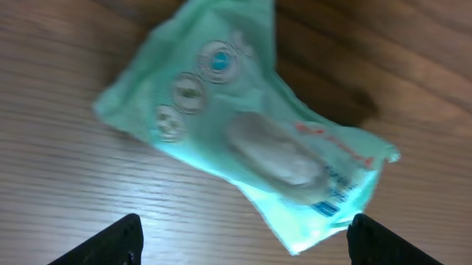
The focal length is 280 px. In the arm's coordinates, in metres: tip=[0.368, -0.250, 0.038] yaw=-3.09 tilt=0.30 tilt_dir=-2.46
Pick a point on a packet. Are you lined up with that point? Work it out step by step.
Packet: pixel (250, 142)
Where the gripper would land: (219, 176)
Offset right in the image ≈ 0.006 m
Offset up in the image ≈ 0.027 m
Image right, in the arm's axes = (cos(yaw), sin(yaw)) = (cos(-3.09), sin(-3.09)) = (-0.999, -0.052)
Image up, in the arm's axes = (-sin(yaw), cos(yaw)) = (0.052, -0.999)
Move = offset right × image right + offset up × image up = 0.006 × (-0.999, -0.052) + 0.027 × (0.052, -0.999) = (-0.005, -0.027) m
New position = tip + move = (0.368, -0.250) + (-0.005, -0.027) = (0.363, -0.277) m
Length of the move = √((-0.005)² + (-0.027)²) = 0.027 m
Lined up (within 0.02 m)? 0.027 ≥ 0.02, so no
